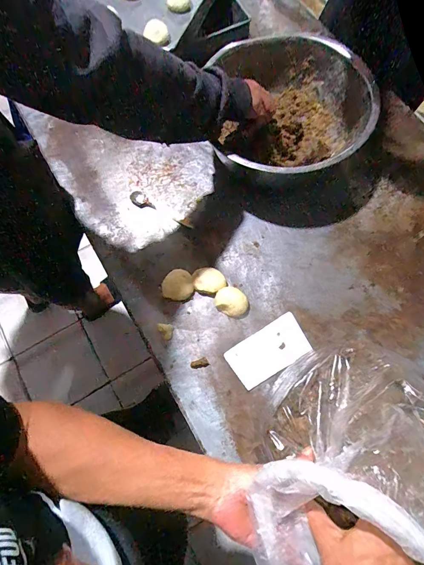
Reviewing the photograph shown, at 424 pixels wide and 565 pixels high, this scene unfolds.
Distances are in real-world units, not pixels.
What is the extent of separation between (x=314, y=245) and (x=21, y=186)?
20.73 inches

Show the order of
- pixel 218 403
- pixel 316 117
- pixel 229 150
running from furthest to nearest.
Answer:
1. pixel 316 117
2. pixel 229 150
3. pixel 218 403

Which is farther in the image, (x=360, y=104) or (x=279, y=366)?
(x=360, y=104)

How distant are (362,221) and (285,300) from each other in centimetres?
25.0

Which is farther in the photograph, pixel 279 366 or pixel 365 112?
pixel 365 112

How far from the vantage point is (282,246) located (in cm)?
66.8

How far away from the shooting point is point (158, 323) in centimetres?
63.7

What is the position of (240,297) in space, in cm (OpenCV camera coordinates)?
(5.7, 3.0, 63.5)

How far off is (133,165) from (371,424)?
26.43 inches

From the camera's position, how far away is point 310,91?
0.748 metres

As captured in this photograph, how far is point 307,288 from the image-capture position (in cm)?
64.7

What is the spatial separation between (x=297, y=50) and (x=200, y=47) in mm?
248

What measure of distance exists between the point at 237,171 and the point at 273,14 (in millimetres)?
569

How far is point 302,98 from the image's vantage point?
29.73 inches

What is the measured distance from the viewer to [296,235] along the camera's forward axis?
2.195 feet

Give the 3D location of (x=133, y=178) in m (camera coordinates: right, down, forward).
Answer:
(-0.175, -0.234, 0.722)

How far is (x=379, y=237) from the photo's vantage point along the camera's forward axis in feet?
2.258

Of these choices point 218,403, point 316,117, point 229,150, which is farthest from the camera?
point 316,117

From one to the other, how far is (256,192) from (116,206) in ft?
0.996

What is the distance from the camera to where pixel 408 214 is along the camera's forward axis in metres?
0.714

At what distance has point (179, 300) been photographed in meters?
0.639

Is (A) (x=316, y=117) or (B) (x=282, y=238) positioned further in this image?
(A) (x=316, y=117)

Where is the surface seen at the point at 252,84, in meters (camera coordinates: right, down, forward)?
(0.071, -0.350, 0.567)
